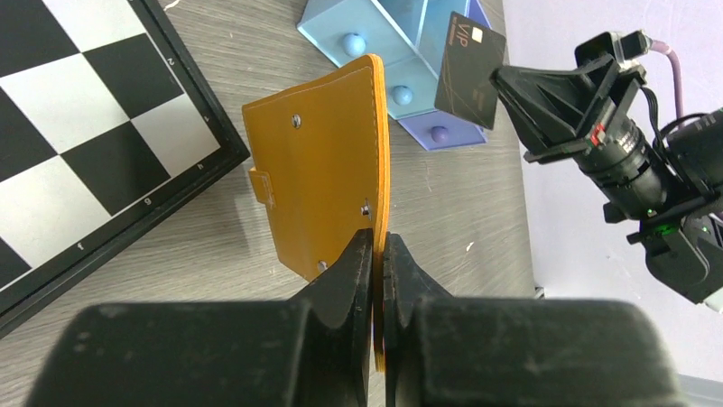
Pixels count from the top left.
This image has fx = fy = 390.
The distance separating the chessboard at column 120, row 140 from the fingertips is 14 cm.
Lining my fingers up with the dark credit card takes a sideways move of 7 cm right.
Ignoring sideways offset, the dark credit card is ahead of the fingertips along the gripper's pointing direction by 19 cm.
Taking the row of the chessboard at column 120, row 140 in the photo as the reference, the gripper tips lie below it.
